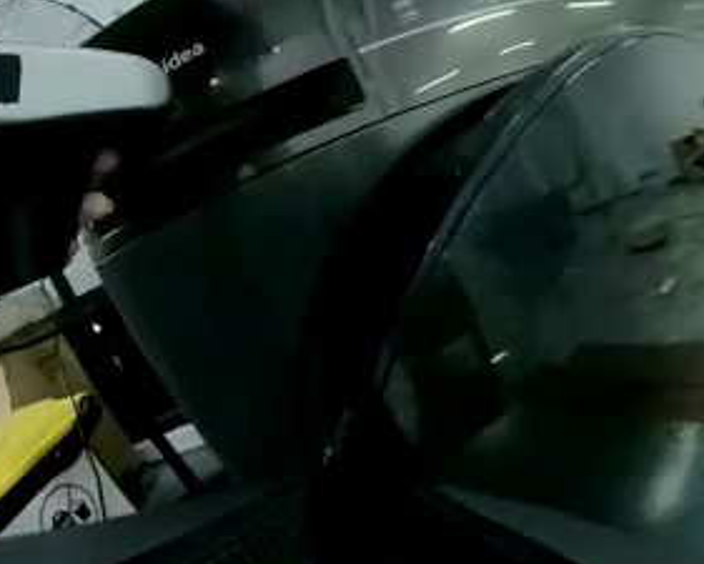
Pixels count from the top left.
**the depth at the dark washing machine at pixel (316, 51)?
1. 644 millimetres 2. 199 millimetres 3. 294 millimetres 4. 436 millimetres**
2

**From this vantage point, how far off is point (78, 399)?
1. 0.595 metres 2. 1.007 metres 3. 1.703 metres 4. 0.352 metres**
1

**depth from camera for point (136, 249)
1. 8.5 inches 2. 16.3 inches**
1

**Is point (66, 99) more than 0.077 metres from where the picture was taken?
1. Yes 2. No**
1

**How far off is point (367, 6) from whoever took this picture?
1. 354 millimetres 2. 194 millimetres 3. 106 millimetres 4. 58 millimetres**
2

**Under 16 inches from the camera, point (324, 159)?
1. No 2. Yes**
2

